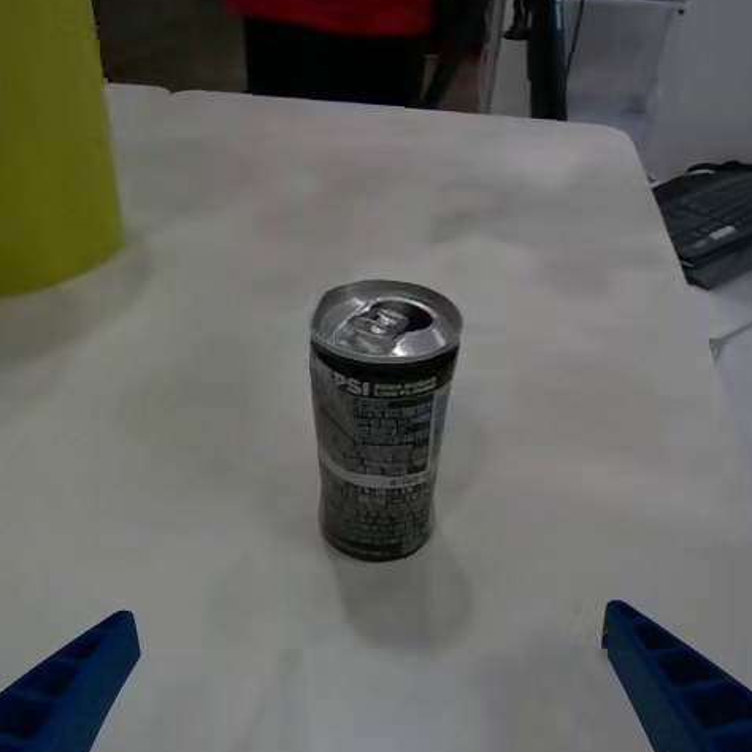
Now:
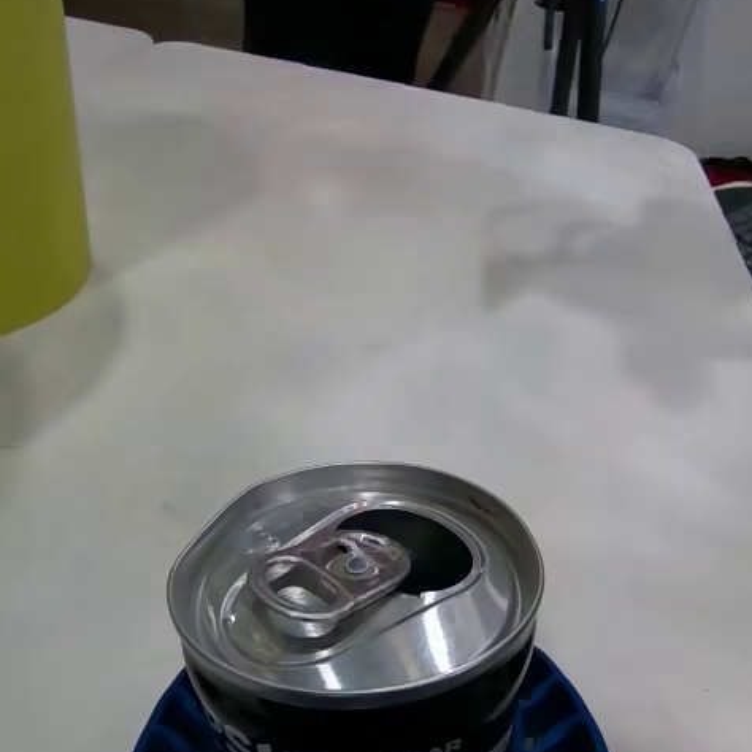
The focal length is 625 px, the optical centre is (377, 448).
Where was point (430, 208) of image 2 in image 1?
[391, 187]
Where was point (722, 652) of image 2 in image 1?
[582, 432]
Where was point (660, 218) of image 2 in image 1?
[588, 181]
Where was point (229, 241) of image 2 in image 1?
[229, 218]
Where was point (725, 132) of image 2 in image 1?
[712, 138]
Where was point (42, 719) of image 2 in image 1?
[100, 470]
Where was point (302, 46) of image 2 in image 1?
[300, 93]
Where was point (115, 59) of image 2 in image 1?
[139, 107]
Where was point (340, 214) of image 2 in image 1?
[317, 196]
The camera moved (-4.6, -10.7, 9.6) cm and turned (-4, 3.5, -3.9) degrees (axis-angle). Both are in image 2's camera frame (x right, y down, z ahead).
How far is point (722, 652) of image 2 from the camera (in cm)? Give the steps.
Same point in image 1: (582, 432)
Lens distortion: small
Without the rotation = (582, 432) rotated by (4, -3.5, 3.9) degrees = (543, 401)
Disparity in y = 401 - 652 = -251 px
Pixels from centre = 401 - 448 = -47 px
Depth = (focal length * move down - pixels from centre * move ahead) / disparity = (625 * (-10.7) - (-47) * 9.6) / (-251) = (-6687.5 - (-451.2)) / (-251) = -6236.3 / (-251) = 24.8 cm
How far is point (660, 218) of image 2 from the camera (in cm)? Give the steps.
Same point in image 1: (588, 181)
Lens distortion: small
Without the rotation = (588, 181) rotated by (4, -3.5, 3.9) degrees = (572, 148)
Disparity in x = 572 - 660 = -88 px
Pixels from centre = 572 - 377 = 195 px
Depth = (focal length * move right - pixels from centre * move ahead) / disparity = (625 * (-4.6) - 195 * 9.6) / (-88) = (-2875 - 1872) / (-88) = -4747 / (-88) = 53.9 cm
